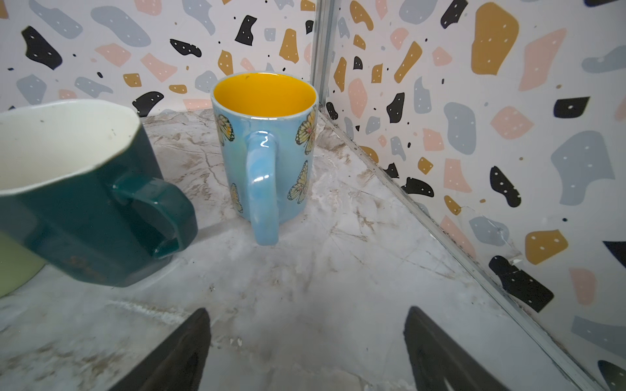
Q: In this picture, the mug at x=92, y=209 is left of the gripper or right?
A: The mug at x=92, y=209? left.
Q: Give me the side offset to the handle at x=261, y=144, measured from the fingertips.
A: Should be 0.032 m to the left.
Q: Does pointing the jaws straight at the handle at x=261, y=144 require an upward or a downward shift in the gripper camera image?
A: It's up.
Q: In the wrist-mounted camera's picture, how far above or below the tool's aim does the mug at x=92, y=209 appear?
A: Looks like 0.030 m up.
